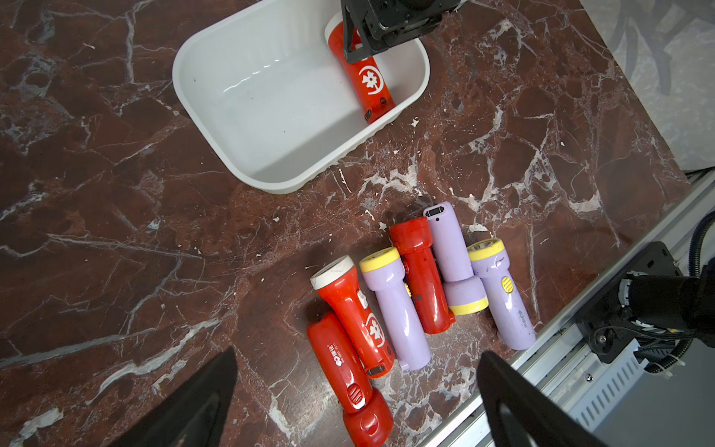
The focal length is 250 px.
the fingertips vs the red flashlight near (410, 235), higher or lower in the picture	Lower
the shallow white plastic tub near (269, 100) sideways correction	10.4 centimeters left
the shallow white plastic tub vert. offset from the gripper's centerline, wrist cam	7.5 centimeters up
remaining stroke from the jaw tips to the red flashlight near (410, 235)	17.5 centimeters
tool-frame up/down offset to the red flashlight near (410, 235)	4.7 centimeters down
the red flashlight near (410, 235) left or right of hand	Right
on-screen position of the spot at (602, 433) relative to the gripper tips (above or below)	Below
